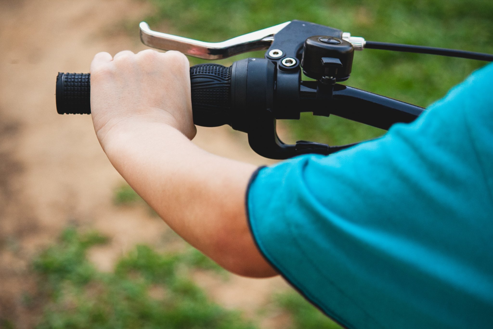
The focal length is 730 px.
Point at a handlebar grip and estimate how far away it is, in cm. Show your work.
Location: (201, 93)
Edges: (56, 92), (230, 97)
Apparent size = sqrt((230 - 56)**2 + (97 - 92)**2) = 174 px
Actual size ~ 11.2 cm
Distance = focal length * actual size / apparent size = 730 * 11.2 / 174 = 47.0 cm
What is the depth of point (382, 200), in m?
0.357
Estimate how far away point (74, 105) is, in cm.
47.1
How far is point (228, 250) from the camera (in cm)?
39.2
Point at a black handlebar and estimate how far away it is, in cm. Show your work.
Location: (258, 102)
Edges: (56, 88), (418, 115)
Apparent size = sqrt((418 - 56)**2 + (115 - 88)**2) = 363 px
Actual size ~ 23.3 cm
Distance = focal length * actual size / apparent size = 730 * 23.3 / 363 = 46.9 cm
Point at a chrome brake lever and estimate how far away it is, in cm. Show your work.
Location: (210, 48)
Edges: (143, 43), (272, 40)
Apparent size = sqrt((272 - 143)**2 + (43 - 40)**2) = 129 px
Actual size ~ 8.8 cm
Distance = focal length * actual size / apparent size = 730 * 8.8 / 129 = 49.8 cm
